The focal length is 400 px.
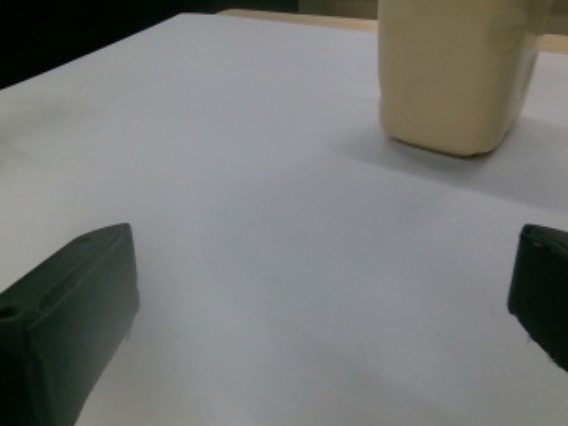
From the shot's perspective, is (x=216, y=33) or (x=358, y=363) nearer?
(x=358, y=363)

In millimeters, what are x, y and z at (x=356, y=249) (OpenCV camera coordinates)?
(40, 20, 217)

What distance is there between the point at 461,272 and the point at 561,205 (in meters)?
0.077

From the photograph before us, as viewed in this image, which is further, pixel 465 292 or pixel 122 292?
pixel 465 292

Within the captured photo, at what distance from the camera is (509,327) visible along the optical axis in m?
0.169

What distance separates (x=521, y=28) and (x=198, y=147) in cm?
23.4

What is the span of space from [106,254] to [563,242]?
0.092 m

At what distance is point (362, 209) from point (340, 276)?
53 mm

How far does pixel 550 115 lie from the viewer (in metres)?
0.282

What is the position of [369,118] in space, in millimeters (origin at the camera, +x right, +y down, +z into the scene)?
(69, -76, 317)

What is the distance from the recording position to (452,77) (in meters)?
0.223

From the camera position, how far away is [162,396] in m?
0.173

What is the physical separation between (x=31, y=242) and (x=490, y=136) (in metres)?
0.310

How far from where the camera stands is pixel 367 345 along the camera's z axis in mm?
174

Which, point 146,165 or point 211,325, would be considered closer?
point 211,325

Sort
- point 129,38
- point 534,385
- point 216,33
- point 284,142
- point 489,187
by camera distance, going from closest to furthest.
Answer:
point 534,385, point 489,187, point 284,142, point 216,33, point 129,38

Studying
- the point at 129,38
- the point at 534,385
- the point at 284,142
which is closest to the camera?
the point at 534,385

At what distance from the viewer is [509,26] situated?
0.197m

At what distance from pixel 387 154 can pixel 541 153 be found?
0.097 metres

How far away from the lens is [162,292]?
217 millimetres

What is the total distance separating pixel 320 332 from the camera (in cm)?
18.3

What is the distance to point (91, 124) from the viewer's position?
396mm

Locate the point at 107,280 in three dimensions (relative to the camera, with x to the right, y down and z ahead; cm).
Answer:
(-3.5, 1.3, 7.7)
